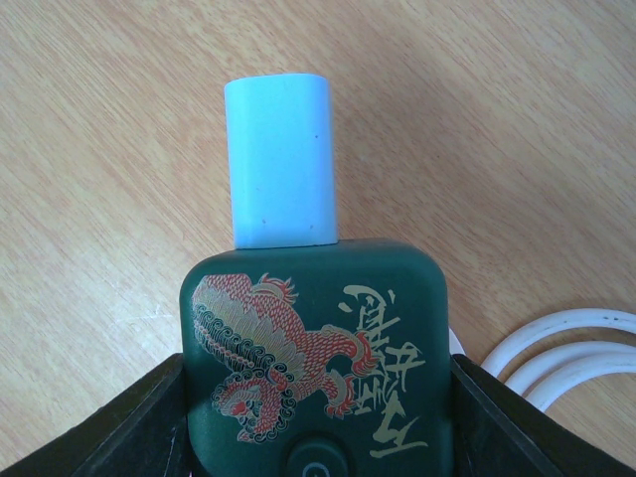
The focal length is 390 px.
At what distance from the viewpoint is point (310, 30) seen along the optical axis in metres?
0.162

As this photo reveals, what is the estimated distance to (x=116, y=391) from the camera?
0.579 ft

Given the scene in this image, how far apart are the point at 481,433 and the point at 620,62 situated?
0.512 feet

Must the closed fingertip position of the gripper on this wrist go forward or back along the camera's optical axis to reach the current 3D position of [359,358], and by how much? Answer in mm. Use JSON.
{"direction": "back", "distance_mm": 18}

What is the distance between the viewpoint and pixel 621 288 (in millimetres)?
153

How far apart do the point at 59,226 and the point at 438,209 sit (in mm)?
168

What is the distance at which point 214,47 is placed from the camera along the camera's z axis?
16.6 cm

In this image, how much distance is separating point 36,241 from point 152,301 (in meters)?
0.062

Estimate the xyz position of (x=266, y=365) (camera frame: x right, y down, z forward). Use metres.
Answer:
(-0.010, 0.026, 0.079)

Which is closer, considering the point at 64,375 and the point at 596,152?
the point at 596,152

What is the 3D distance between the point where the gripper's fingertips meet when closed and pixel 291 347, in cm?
2.1

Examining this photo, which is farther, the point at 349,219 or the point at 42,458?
the point at 349,219

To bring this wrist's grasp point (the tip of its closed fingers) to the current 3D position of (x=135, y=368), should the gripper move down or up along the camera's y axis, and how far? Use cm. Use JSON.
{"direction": "down", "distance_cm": 2.6}

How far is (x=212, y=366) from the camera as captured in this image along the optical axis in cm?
8.0

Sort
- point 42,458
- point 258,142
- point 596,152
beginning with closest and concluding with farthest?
point 42,458, point 258,142, point 596,152

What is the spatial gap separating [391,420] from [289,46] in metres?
0.147

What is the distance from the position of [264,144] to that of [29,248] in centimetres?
15.0

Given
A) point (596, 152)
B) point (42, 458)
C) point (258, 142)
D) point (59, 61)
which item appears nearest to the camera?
point (42, 458)

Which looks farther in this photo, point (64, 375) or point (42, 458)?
point (64, 375)

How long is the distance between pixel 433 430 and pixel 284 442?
0.030 meters

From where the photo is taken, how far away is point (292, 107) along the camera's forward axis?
3.64 inches

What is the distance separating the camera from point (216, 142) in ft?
0.550

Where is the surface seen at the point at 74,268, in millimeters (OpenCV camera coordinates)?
(-110, 15, 176)

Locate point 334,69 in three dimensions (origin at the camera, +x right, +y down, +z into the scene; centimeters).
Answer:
(0.8, -6.9, 16.1)

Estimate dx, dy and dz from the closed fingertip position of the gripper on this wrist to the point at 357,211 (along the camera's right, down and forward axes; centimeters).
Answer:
(1.7, -4.4, 6.7)

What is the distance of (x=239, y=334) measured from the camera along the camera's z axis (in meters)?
0.079

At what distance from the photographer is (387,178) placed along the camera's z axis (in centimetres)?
16.1
